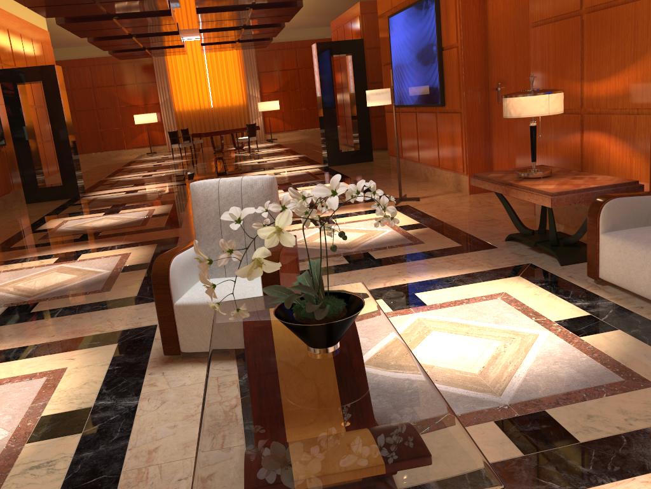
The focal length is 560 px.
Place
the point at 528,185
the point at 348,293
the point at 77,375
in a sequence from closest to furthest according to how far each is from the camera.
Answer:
the point at 348,293
the point at 77,375
the point at 528,185

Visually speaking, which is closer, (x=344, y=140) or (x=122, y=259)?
(x=122, y=259)

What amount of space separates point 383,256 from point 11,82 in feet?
28.6

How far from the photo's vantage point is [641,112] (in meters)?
4.14

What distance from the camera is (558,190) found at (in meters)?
3.94

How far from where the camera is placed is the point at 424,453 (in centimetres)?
142

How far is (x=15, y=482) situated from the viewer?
2.28 meters

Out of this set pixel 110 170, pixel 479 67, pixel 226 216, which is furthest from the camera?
pixel 110 170

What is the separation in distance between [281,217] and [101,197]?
9619 millimetres

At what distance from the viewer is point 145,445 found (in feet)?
8.03

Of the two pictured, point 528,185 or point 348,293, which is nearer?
point 348,293

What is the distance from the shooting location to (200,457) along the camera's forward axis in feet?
4.91

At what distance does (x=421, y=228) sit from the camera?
575 centimetres

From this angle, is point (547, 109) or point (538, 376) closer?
point (538, 376)

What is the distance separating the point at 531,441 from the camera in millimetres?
2208

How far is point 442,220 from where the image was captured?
601 centimetres

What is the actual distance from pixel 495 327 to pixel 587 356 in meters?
0.56

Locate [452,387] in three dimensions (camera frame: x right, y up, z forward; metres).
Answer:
(0.60, -0.78, 2.66)

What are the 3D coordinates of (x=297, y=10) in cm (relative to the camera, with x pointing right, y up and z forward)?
(-60, 451, 1204)

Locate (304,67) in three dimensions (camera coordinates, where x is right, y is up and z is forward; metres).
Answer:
(-0.83, 6.18, 22.64)

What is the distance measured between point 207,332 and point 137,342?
70 centimetres

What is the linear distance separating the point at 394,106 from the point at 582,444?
5358 millimetres

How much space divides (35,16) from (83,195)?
582 cm
